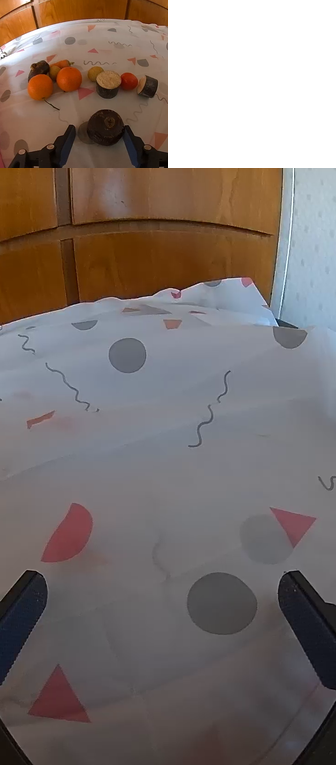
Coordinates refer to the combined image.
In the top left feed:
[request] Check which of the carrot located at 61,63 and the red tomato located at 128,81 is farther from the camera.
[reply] Between the carrot located at 61,63 and the red tomato located at 128,81, the object deeper in the scene is the carrot.
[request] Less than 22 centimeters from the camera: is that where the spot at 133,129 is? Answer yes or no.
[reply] yes
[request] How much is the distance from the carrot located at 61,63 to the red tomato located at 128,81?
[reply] Taking depth into account, the carrot located at 61,63 and the red tomato located at 128,81 are 12.1 centimeters apart.
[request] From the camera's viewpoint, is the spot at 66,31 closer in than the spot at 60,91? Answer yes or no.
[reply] no
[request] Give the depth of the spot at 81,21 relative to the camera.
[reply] The distance between the lens and the spot at 81,21 is 35.3 centimeters.
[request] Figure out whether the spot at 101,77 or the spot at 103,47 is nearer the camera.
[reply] For the spot at 103,47 versus the spot at 101,77, closer to the camera is the spot at 101,77.
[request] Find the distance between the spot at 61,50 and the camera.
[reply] The scene depth at the spot at 61,50 is 24.8 centimeters.
